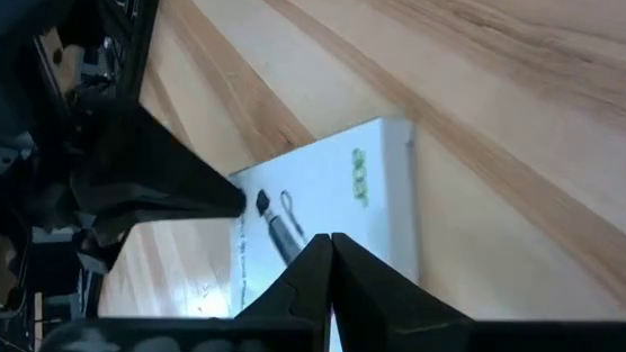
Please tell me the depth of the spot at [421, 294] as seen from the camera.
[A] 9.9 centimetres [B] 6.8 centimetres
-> B
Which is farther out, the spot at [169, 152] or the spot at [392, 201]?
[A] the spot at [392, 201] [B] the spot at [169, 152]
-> B
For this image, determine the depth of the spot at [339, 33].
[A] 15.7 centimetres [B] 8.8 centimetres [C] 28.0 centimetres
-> A
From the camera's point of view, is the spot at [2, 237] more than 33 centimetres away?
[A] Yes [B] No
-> B
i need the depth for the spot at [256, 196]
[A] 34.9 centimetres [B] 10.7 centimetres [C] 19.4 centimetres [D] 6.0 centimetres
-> C
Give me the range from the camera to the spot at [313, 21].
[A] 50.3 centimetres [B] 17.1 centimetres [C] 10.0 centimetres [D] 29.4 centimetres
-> B
